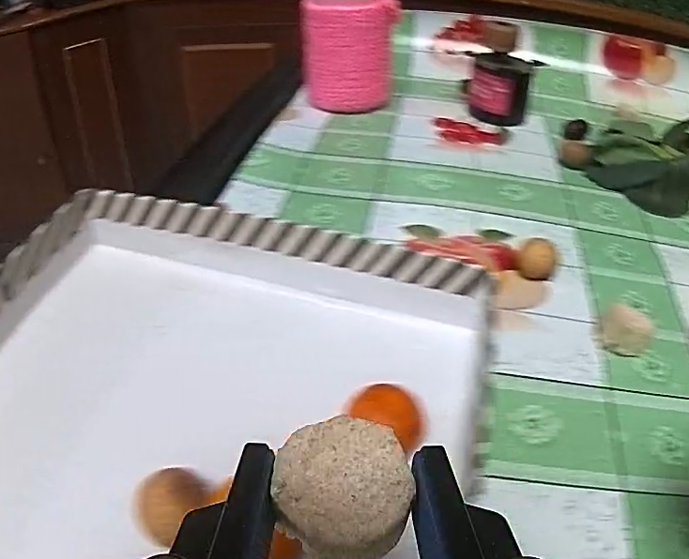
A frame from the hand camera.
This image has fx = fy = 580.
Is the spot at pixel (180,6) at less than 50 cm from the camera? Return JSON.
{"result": false}
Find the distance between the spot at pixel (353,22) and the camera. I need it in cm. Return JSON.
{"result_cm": 44.4}
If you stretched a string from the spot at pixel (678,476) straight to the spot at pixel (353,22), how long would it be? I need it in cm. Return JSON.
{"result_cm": 40.0}
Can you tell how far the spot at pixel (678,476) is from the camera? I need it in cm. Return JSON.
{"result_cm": 21.4}
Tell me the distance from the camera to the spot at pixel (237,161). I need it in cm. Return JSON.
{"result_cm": 41.3}
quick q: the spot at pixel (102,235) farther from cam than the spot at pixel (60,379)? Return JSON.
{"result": true}
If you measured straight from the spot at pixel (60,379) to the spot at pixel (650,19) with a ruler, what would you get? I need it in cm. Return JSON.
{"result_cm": 137.8}
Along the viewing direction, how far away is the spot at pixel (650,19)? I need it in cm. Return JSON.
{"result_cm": 111.4}
